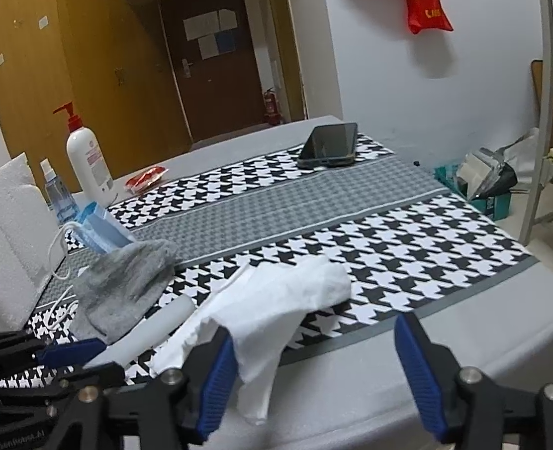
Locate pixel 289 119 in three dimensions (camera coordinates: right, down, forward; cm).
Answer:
(11.3, -106.9, 296.2)

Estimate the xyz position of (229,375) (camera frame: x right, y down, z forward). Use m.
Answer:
(-0.017, 0.050, 0.094)

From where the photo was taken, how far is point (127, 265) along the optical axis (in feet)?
0.806

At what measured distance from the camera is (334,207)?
30.3 centimetres

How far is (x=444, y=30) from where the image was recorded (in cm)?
113.6

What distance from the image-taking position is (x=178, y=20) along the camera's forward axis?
305.1 cm

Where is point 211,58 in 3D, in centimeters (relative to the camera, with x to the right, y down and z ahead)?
(-88.2, -207.2, 337.8)

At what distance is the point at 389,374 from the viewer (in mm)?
145

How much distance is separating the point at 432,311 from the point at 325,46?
1442mm

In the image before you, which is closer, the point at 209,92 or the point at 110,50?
the point at 110,50

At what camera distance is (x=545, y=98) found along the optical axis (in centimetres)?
72.8

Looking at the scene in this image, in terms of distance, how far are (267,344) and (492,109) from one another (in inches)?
75.32

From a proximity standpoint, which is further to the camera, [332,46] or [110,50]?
[110,50]

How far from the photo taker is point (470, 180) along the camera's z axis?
1361 millimetres

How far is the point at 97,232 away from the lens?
24.2 centimetres

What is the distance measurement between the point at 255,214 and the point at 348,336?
18.5 cm

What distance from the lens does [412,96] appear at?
131.8 centimetres

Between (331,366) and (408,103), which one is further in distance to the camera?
(408,103)

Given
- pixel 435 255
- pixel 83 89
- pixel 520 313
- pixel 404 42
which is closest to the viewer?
pixel 520 313

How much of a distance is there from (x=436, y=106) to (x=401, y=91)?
22.9cm

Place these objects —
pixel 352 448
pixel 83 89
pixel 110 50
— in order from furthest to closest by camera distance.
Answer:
pixel 110 50 > pixel 83 89 > pixel 352 448

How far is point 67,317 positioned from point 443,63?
171.1 centimetres

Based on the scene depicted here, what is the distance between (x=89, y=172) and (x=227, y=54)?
3590 millimetres
